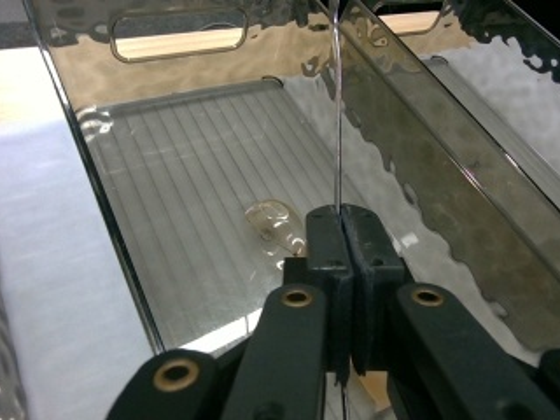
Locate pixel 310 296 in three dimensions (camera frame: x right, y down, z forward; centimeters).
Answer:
(0.6, 1.6, 6.8)

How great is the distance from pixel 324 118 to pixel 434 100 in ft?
0.27

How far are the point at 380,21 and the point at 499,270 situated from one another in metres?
0.17

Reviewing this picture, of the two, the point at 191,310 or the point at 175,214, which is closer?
the point at 191,310

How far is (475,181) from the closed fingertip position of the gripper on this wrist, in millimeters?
98

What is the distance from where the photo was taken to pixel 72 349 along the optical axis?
17.5cm

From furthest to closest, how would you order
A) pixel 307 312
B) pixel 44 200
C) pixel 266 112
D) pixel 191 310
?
pixel 266 112
pixel 44 200
pixel 191 310
pixel 307 312

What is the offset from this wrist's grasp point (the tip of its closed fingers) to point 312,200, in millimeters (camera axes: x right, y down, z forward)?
(3, -14, 131)

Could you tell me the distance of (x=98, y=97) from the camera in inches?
9.55

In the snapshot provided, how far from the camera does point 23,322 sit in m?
0.18

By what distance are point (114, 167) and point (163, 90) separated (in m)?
0.07

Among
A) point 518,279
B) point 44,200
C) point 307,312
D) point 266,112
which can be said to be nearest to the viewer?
point 307,312

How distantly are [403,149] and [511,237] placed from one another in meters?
0.07

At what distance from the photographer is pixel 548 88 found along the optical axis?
0.964ft

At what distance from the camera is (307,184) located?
25.0 cm

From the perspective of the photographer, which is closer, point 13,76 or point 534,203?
point 534,203

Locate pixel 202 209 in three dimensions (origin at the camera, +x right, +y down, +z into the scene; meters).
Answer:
(-0.045, 0.000, 0.225)

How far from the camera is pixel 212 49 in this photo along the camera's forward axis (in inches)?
10.24

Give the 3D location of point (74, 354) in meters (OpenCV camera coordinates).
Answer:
(-0.091, 0.064, 0.174)

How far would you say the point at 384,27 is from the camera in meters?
0.24

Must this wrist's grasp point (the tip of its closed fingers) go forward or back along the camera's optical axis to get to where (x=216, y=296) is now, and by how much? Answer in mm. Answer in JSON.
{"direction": "forward", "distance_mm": 85}

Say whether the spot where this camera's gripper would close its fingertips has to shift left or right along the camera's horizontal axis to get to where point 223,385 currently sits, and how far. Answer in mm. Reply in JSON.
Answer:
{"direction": "left", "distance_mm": 26}

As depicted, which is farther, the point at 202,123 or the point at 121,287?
the point at 202,123

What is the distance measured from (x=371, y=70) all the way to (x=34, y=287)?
0.20 metres

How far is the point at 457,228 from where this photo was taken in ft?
0.62

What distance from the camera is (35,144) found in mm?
231

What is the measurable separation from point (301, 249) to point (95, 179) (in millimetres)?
125
